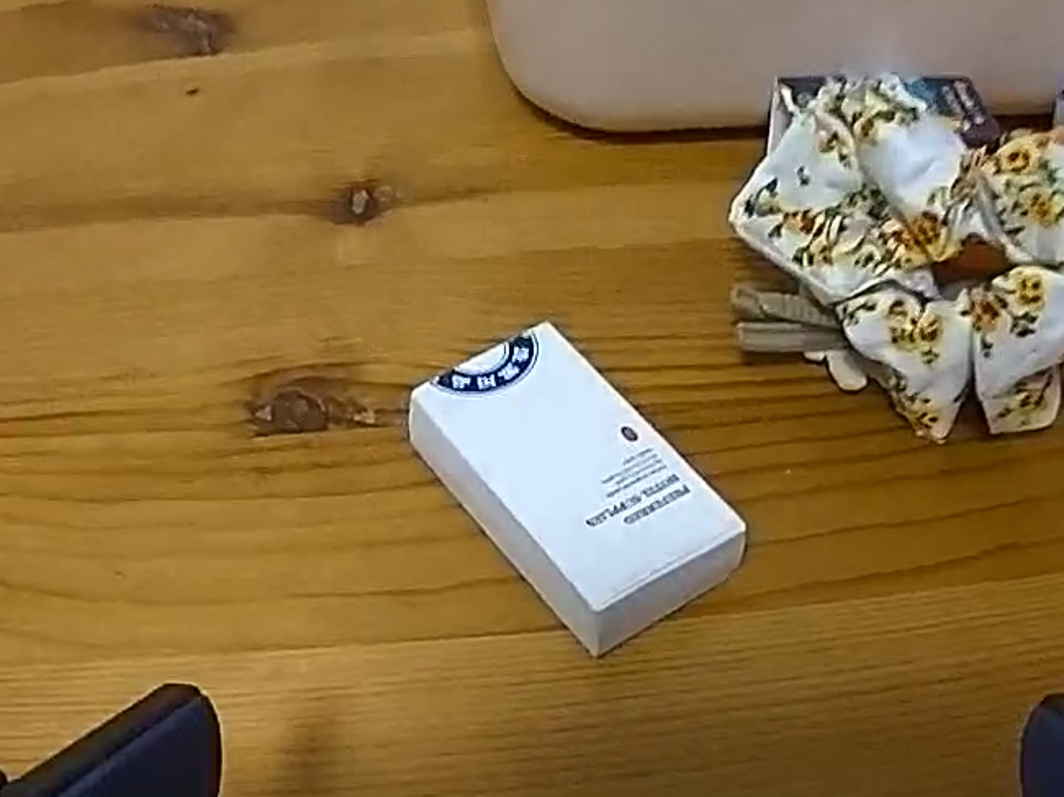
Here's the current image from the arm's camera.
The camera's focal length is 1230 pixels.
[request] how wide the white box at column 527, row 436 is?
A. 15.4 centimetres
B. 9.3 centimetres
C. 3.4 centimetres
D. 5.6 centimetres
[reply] C
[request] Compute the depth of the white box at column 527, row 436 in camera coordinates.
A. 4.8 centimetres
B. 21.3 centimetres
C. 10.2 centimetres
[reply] B
